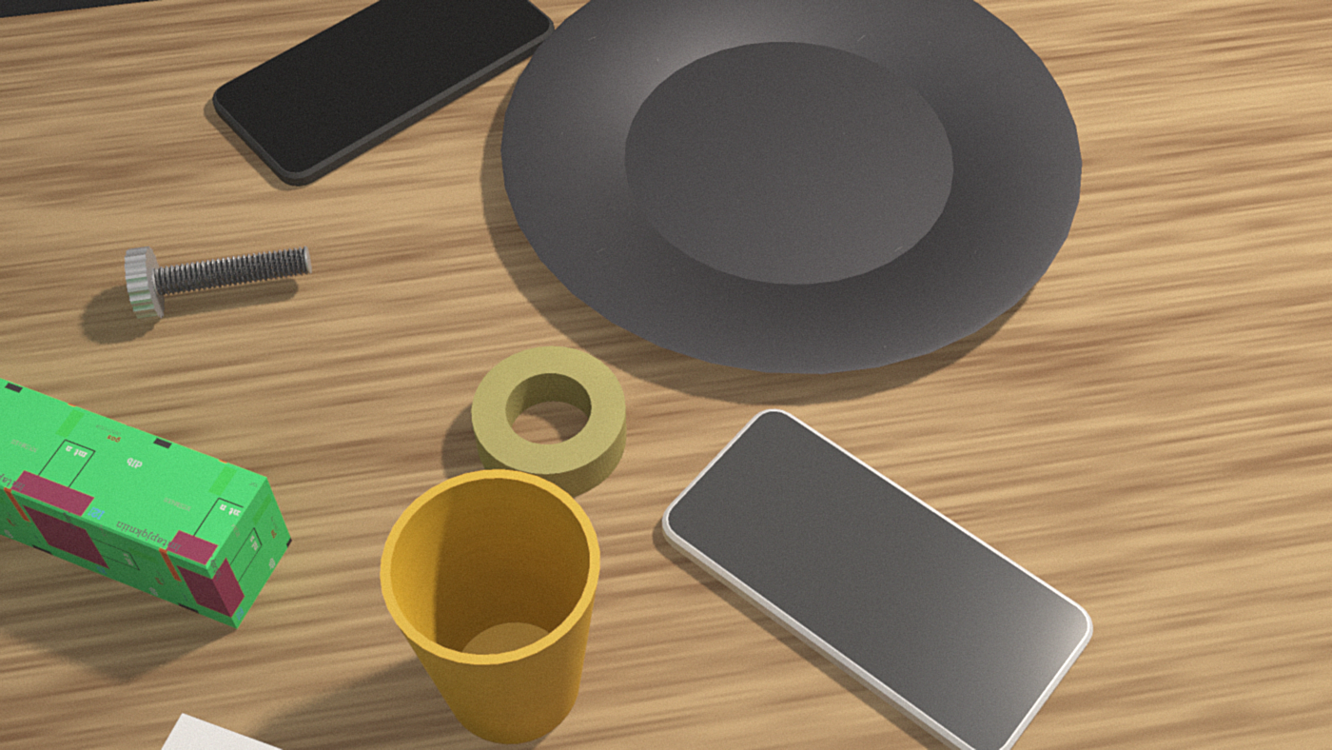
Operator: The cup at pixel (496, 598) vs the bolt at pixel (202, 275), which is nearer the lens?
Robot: That's the cup.
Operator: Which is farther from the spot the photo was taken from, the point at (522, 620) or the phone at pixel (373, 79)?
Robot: the phone at pixel (373, 79)
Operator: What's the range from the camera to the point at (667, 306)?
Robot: About 61.7 cm from the camera.
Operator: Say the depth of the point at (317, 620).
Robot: The depth is 55.2 cm.
